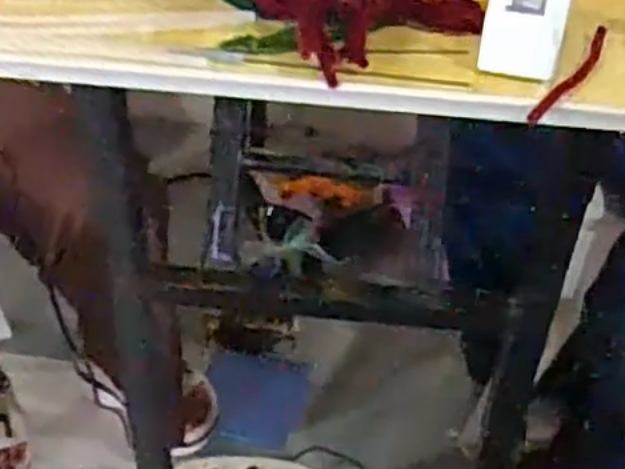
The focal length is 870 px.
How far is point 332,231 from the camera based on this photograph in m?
1.389

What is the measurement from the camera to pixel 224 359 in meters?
1.276

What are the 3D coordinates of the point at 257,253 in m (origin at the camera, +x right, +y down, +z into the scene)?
(-0.086, 0.030, 1.365)

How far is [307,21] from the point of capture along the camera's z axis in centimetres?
56.3

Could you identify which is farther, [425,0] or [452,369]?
[452,369]

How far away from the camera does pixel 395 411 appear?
1.260 m

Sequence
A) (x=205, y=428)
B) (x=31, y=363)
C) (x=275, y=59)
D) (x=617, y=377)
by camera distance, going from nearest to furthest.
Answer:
1. (x=275, y=59)
2. (x=617, y=377)
3. (x=205, y=428)
4. (x=31, y=363)

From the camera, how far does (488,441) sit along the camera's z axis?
112.7cm

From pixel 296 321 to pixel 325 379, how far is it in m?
0.095

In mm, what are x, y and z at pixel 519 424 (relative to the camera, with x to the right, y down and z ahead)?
(261, 240, 1104)

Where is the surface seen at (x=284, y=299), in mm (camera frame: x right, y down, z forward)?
(-42, 97, 1311)

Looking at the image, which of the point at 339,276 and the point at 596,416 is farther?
the point at 339,276

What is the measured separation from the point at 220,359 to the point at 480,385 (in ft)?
1.231

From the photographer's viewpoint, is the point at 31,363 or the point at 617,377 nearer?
the point at 617,377

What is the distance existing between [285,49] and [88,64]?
0.129m

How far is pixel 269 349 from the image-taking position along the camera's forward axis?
1.291m

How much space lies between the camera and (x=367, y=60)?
1.819ft

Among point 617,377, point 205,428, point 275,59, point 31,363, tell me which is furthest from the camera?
point 31,363

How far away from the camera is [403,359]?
1.279 meters

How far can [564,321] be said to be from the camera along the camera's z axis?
1.073 metres

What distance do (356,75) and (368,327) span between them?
0.799 m

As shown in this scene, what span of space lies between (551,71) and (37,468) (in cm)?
88.2

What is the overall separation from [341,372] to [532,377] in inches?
11.80
